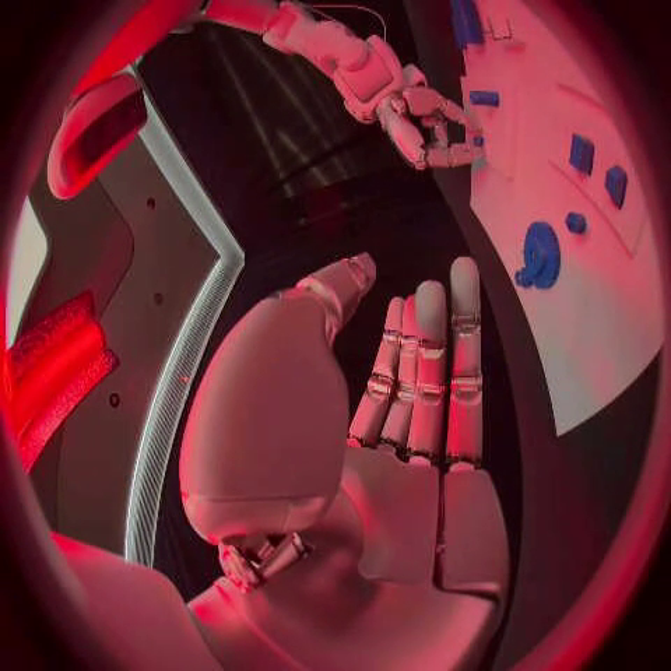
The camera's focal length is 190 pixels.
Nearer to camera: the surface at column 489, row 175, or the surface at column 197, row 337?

The nearer to the camera, of the surface at column 489, row 175 and the surface at column 197, row 337, is the surface at column 489, row 175.

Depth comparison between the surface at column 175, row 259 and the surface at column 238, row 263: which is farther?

Between the surface at column 175, row 259 and the surface at column 238, row 263, the one lying at greater depth is the surface at column 238, row 263.

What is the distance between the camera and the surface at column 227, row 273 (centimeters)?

In this image, the depth of the surface at column 227, row 273 is roughly 133.2 cm.

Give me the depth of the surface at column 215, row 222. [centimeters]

From the lens, the surface at column 215, row 222 is about 135.5 cm away.

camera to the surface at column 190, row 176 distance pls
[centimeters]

The distance from the camera to the surface at column 190, row 176 is 114.8 cm.

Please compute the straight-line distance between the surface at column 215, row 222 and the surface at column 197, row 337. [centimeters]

A straight line from the surface at column 215, row 222 to the surface at column 197, row 337 would be 84.6 cm long.

